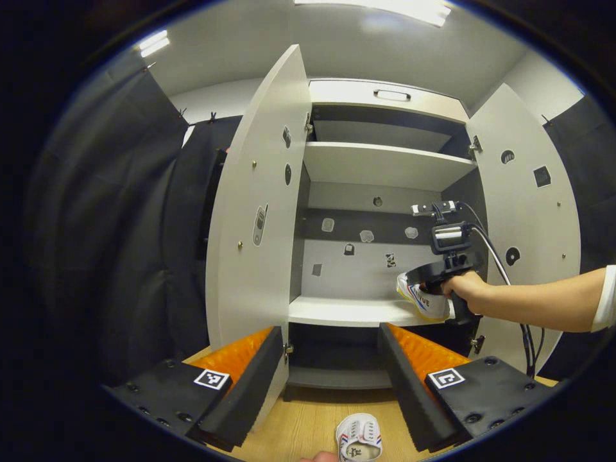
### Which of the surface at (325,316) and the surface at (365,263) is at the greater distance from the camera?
Looks like the surface at (365,263).

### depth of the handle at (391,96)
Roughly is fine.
It's roughly 498 millimeters from the lens.

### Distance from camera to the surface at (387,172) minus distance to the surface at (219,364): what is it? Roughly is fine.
by 491 millimeters

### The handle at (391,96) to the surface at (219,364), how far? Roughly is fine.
My estimate is 785 millimeters.

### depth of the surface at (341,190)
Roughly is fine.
I'd say 675 millimeters.

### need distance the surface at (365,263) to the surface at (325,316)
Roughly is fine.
That's roughly 298 millimeters.

